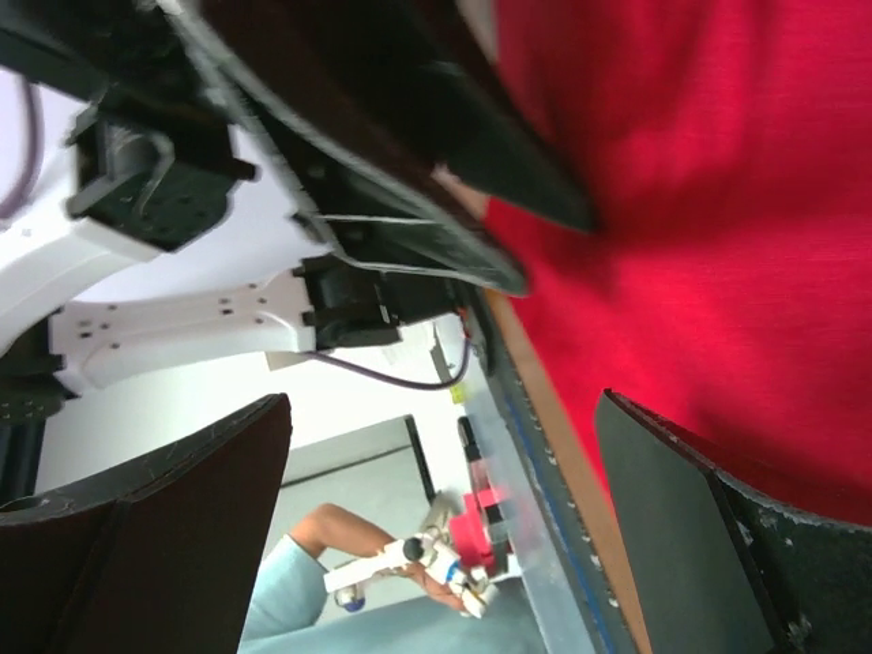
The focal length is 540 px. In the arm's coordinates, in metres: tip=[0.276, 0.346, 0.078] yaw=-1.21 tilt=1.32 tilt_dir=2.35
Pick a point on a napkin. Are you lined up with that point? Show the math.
Napkin: at (709, 205)
Spot straight below the gripper: (662, 337)
Gap right in the image ≈ -0.018 m (as if seen from straight overhead; perspective puts the point's pixel right of the landing spot)
Gap up in the image ≈ 0.046 m
Image right, in the arm's axes = (cos(yaw), sin(yaw)) = (cos(-1.21), sin(-1.21)) = (0.353, -0.936)
Image up, in the arm's axes = (-sin(yaw), cos(yaw)) = (0.936, 0.353)
Move = gap right × image right + gap up × image up = -0.018 × (0.353, -0.936) + 0.046 × (0.936, 0.353) = (0.037, 0.033) m
Target = tip + move = (0.276, 0.346) + (0.037, 0.033) = (0.313, 0.379) m
Distance to move = √(0.037² + 0.033²) = 0.050 m
Lined up (within 0.02 m)? 0.050 ≥ 0.02, so no
